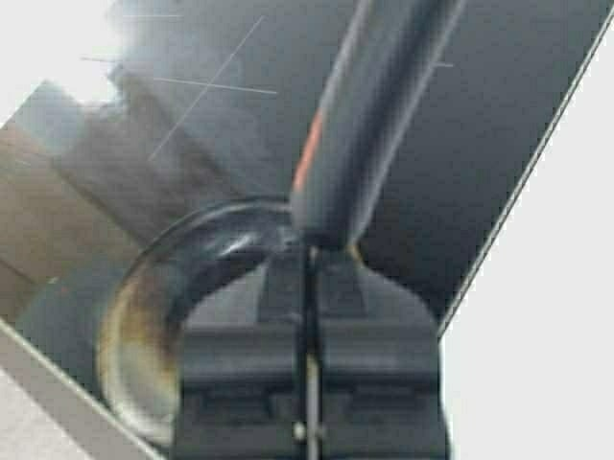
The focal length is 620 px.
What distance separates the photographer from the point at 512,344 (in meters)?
0.38

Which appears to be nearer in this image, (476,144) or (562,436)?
(562,436)

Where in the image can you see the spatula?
[374, 125]

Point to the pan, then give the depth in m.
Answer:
(145, 316), 0.481 m

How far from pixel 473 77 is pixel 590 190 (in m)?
0.15

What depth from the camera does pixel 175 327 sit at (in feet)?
1.61

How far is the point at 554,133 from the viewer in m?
0.45

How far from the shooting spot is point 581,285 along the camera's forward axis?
0.38 meters

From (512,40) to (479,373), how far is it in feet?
0.95

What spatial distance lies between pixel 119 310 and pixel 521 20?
0.41 m

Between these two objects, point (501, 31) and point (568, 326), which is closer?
point (568, 326)

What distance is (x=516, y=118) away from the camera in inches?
18.55

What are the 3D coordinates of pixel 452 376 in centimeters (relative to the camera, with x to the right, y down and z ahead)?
(7.4, 10.1, 38.5)

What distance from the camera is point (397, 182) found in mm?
485

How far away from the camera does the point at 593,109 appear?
1.478 ft

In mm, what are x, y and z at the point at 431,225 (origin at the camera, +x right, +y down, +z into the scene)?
(71, 8, 449)

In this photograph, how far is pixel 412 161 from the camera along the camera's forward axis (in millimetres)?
492

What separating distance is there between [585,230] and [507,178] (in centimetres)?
6.8
